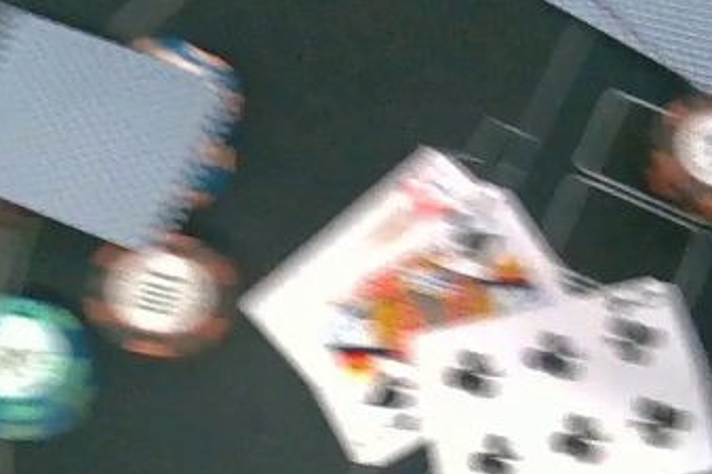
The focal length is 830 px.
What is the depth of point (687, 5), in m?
0.283
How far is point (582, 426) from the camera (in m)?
0.251
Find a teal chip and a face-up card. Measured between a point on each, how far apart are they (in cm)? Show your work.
Teal chip: pixel (11, 359), depth ~ 25.7 cm
Face-up card: pixel (571, 403), depth ~ 25.2 cm
Gap across the image ~ 17.4 cm
Depth gap = 25.7 - 25.2 = 0.5 cm
Straight-line distance = sqrt(gap across the image**2 + depth gap**2) = sqrt(17.4**2 + 0.5**2) = 17.4 cm
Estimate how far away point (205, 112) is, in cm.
27.3
